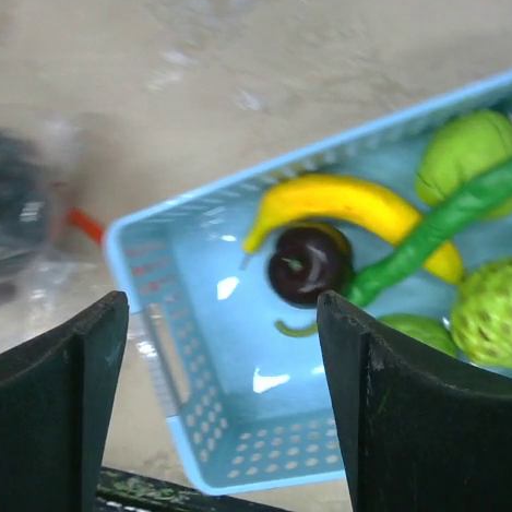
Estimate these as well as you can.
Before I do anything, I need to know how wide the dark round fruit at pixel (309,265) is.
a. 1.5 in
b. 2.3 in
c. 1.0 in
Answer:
b
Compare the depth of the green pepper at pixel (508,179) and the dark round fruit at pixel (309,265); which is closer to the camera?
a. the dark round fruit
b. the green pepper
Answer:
b
